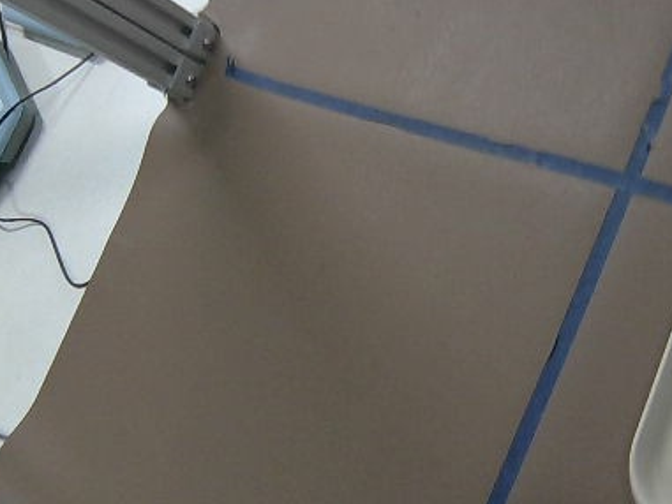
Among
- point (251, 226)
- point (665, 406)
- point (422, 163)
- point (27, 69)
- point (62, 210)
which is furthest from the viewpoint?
point (27, 69)

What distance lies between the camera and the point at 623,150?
0.438m

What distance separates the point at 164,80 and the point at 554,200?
0.341 metres

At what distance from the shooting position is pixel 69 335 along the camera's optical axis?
0.694 m

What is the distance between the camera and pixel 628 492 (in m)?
0.396

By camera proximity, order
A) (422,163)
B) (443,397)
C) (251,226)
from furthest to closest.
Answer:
(251,226), (422,163), (443,397)

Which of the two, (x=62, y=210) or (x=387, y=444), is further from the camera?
(x=62, y=210)

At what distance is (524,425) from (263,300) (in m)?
0.212

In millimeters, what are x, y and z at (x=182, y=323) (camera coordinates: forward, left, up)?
(617, 112, -52)

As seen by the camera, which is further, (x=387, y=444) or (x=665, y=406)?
(x=387, y=444)

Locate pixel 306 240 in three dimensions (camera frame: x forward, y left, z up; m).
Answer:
(0.564, 0.020, 0.008)

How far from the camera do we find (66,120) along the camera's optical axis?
98.0cm

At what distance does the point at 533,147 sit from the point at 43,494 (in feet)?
1.512

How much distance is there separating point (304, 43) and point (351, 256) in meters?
0.181

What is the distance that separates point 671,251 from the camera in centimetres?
41.0

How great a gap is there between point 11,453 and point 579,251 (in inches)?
19.66

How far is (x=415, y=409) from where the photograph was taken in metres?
0.480

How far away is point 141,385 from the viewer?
24.63 inches

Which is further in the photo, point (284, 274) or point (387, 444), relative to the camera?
point (284, 274)

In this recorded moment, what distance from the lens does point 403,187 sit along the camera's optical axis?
20.62 inches

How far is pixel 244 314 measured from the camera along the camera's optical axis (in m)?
0.581

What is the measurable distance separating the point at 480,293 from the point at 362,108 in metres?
0.166

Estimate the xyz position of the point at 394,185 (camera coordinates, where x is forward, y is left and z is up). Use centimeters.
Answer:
(52.8, -3.8, 4.3)
